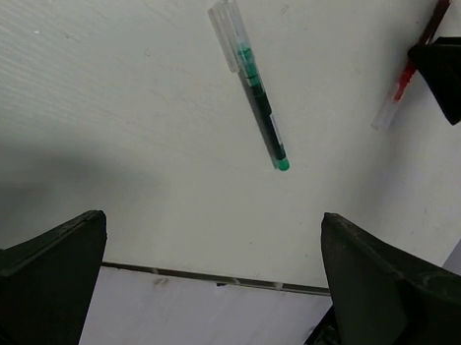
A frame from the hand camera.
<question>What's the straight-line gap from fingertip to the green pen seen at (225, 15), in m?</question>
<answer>0.135m.</answer>
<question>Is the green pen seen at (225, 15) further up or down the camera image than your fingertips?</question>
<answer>Up.</answer>
